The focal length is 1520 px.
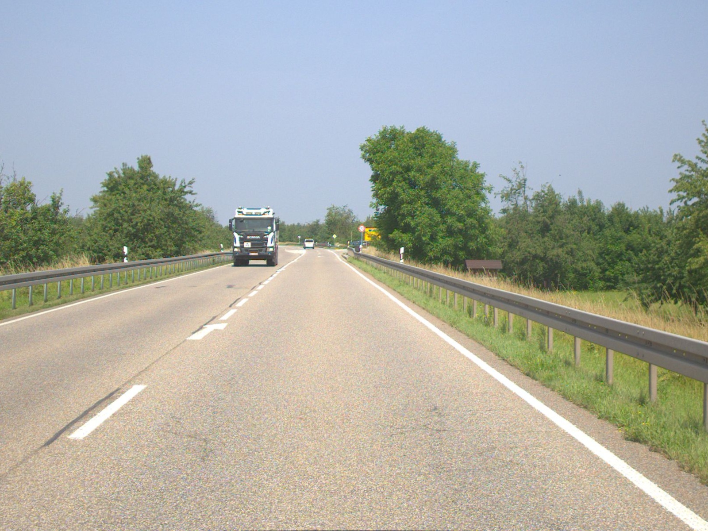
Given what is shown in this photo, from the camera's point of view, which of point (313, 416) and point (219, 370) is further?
point (219, 370)

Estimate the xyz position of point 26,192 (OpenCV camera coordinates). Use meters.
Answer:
(-11.58, -2.55, 53.44)

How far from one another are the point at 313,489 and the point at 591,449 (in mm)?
2700

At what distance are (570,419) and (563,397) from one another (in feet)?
6.12

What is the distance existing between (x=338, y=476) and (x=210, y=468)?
2.84 feet

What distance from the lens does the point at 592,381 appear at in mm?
15435

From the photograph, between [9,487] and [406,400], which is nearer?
[9,487]

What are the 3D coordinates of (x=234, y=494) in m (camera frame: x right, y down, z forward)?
(-0.71, 1.36, 9.05)

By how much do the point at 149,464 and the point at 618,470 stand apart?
10.3 feet

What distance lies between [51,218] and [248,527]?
56.4 metres

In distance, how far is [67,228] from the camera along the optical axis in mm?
62741

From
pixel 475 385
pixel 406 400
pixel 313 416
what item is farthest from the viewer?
pixel 475 385

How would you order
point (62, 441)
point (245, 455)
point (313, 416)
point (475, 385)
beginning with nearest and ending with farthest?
1. point (245, 455)
2. point (62, 441)
3. point (313, 416)
4. point (475, 385)

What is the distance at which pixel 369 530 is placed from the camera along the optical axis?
793 cm

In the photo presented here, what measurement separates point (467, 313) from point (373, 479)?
64.5 ft

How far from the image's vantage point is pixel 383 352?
2019 cm

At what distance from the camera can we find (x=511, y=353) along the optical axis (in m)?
20.1

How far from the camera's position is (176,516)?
27.0ft

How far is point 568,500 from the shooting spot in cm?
889

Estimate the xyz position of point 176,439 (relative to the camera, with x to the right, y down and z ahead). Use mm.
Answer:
(-1340, 1305, 11460)

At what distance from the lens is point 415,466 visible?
10229 mm

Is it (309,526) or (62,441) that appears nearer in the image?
(309,526)

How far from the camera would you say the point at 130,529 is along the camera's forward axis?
26.1 feet
